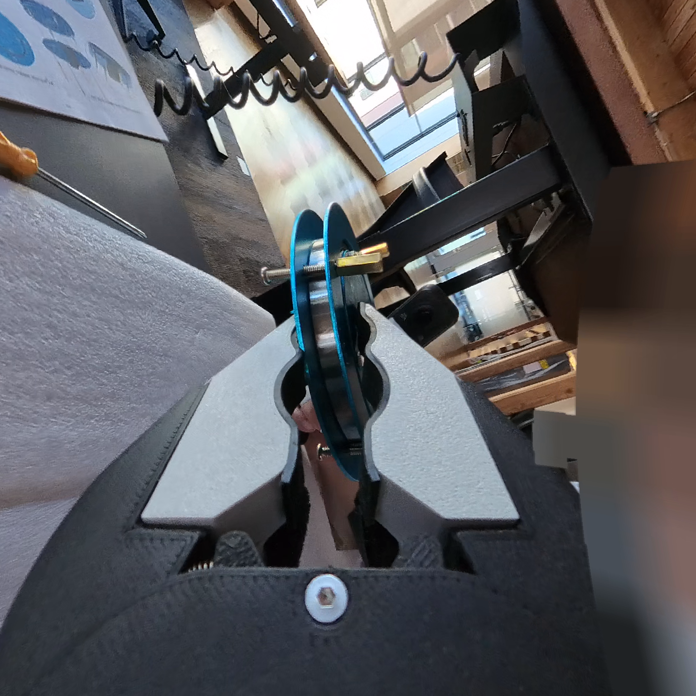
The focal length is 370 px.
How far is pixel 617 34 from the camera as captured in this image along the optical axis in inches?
148.88

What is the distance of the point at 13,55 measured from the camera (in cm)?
23.3

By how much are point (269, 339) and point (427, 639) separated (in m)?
0.083

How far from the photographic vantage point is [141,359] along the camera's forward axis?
230 millimetres

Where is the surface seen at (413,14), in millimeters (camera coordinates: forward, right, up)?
(4046, 722, 3712)

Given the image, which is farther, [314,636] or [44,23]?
[44,23]

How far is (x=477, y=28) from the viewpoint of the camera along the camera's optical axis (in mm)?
682

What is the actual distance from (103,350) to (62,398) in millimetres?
38

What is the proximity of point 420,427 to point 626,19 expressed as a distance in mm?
5721

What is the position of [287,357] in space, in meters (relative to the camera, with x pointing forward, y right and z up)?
(0.104, -0.017, -0.003)

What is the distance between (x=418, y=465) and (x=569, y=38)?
2.187 ft

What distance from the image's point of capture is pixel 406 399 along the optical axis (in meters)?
0.090

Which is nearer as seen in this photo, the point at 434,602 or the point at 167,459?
the point at 434,602

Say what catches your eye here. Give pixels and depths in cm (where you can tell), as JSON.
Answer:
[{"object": "coiled cable", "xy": [303, 83]}, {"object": "blue disc assembly", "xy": [333, 239], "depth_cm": 12.9}]

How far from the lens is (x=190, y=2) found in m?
2.373

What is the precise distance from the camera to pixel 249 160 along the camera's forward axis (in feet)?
7.531

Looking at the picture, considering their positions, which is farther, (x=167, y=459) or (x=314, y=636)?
(x=167, y=459)

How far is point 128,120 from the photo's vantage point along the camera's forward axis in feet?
1.029
